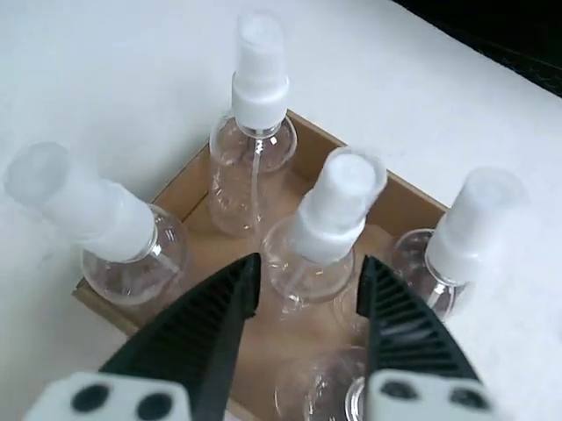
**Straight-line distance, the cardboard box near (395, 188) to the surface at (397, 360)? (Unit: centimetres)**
18.1

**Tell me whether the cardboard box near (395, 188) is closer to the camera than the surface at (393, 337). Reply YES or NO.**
NO

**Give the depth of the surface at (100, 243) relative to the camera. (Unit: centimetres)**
12.1

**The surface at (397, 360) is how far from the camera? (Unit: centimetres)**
8.6

